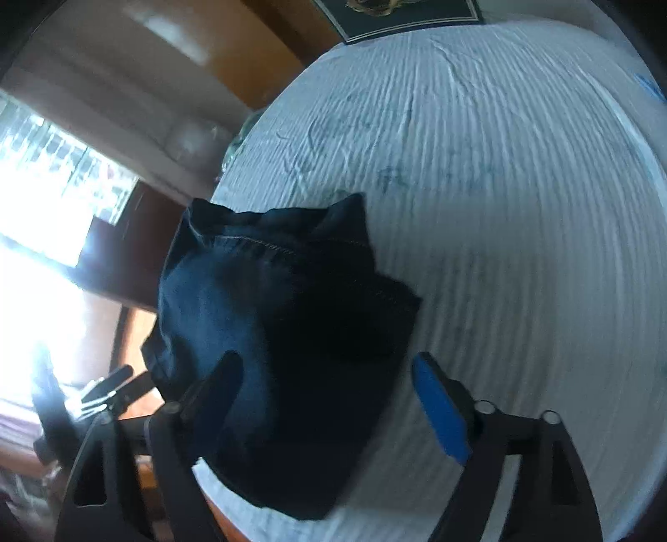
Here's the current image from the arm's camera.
[request] Tell me the distance from the viewpoint to the point at (346, 354). No need to be exact.
[reply] Approximately 15 cm.
[request] Distance of the point at (372, 296) from camera < 20 cm? True or false?
[reply] True.
[request] Depth reading at the point at (439, 340)? No need to be exact.
[reply] Approximately 14 cm.
[request] Please report the distance between the lens and the point at (369, 221). No need to be exact.
[reply] Approximately 19 cm.
[request] How far from the camera would you say the point at (430, 159) is? No need to be exact.
[reply] Approximately 18 cm.
